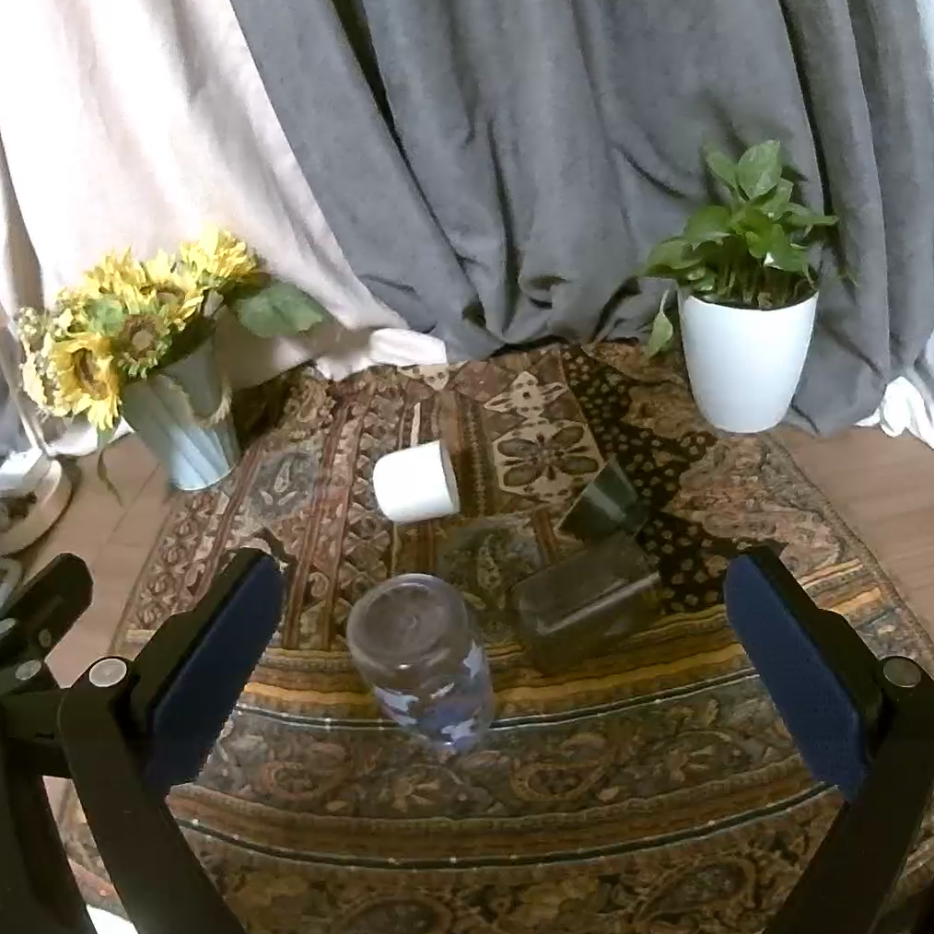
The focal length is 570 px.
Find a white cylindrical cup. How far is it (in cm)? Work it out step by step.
Location: (414, 481)
Edge pixels: (406, 447), (422, 522)
Apparent span = √((422 - 406)² + (522 - 447)²) = 77 px
True span ≈ 6.7 cm
Depth = focal length × true span / apparent span = 570 × 6.7 / 77 = 49.6 cm
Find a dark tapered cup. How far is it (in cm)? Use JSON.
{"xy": [608, 499], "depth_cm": 43.0}
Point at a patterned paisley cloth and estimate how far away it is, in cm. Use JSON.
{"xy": [496, 792], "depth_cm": 28.7}
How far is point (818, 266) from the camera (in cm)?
48.9
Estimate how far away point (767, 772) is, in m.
0.262
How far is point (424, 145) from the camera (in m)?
0.523
